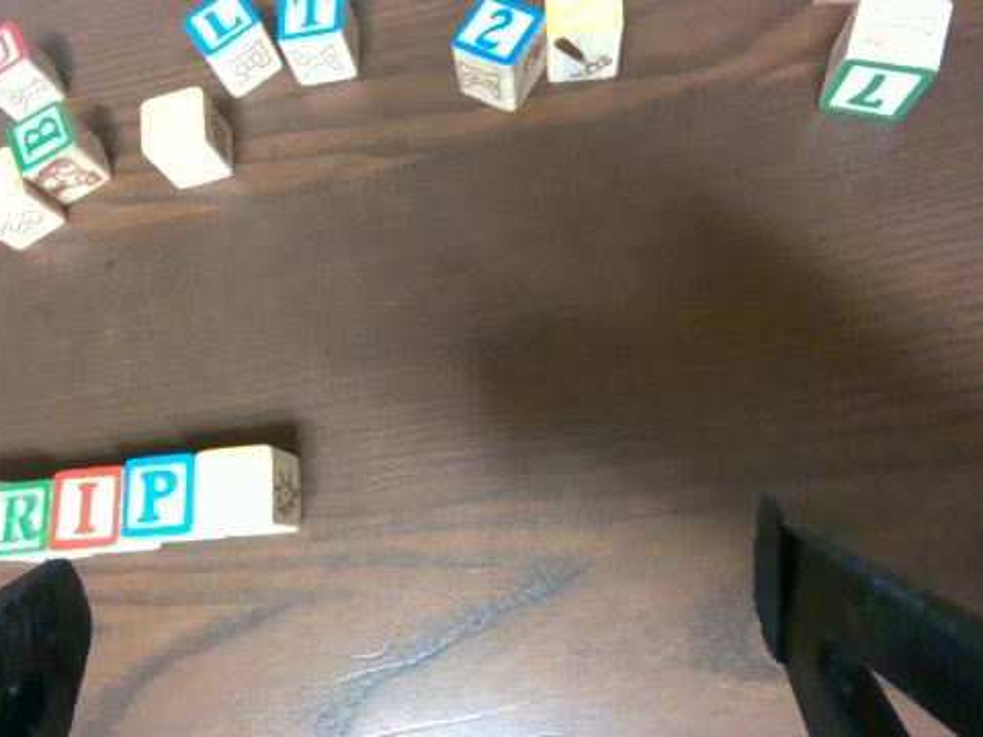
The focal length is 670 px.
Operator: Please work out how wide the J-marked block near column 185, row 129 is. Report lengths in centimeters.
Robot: 4.1 cm
